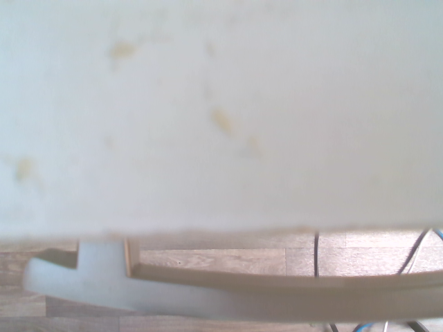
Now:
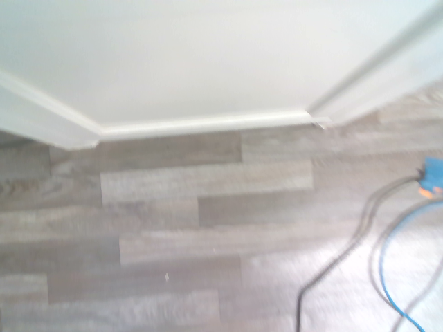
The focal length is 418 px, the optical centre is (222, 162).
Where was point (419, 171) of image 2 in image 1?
out of view
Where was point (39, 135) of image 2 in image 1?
out of view
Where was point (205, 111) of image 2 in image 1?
out of view
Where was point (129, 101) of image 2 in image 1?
out of view
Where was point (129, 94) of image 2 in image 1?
out of view
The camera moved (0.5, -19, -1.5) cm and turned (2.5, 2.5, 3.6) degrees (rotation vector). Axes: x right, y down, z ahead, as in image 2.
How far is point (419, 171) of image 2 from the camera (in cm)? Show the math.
Match in image 1: out of view, so can't triangulate
Depth by eye ≈ 91.1 cm
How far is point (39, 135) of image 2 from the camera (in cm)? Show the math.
Match in image 1: out of view, so can't triangulate
Depth by eye ≈ 68.4 cm
